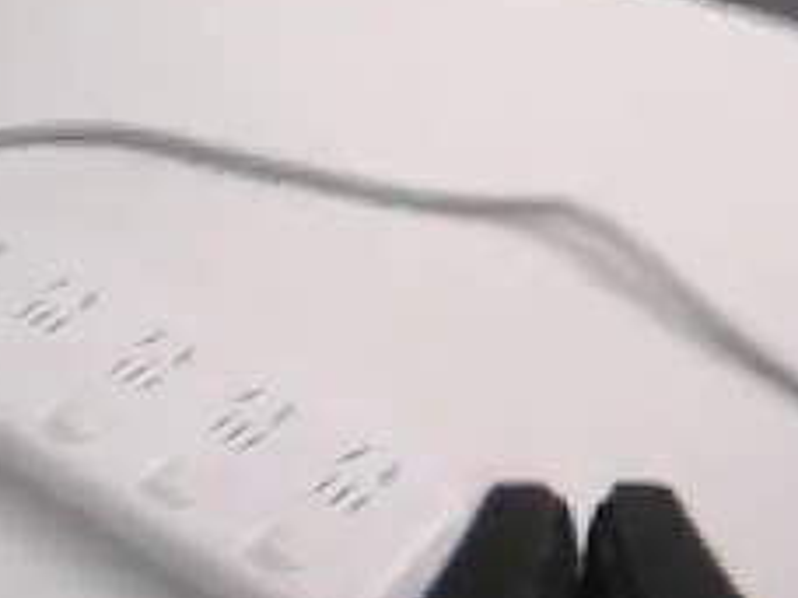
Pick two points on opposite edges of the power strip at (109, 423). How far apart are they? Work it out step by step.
True span ≈ 7.4 cm
Opposite edges: (62, 498), (181, 309)
Span in pixels = √((181 − 62)² + (498 − 309)²) = 223 px
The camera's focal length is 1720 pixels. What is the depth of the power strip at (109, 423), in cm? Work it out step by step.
Distance = focal length × true span / span in pixels = 1720 × 7.4 / 223 = 57.1 cm
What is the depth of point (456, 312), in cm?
62.2
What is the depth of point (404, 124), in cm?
70.1
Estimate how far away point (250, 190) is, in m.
0.666
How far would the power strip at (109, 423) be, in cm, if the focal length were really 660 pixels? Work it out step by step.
Distance = focal length × true span / span in pixels = 660 × 7.4 / 223 = 21.9 cm
